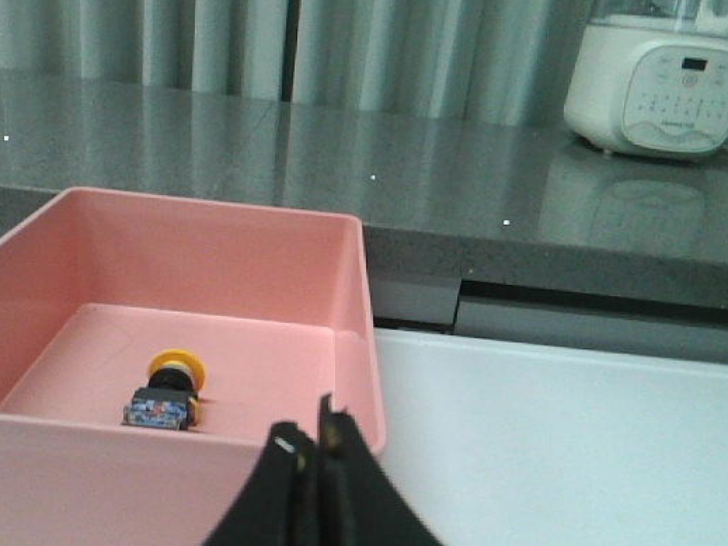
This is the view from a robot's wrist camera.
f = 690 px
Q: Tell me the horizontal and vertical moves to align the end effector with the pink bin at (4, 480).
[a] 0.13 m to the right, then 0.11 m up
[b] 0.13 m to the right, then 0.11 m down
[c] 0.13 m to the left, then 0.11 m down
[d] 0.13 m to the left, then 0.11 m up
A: c
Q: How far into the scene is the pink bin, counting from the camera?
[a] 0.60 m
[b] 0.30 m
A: b
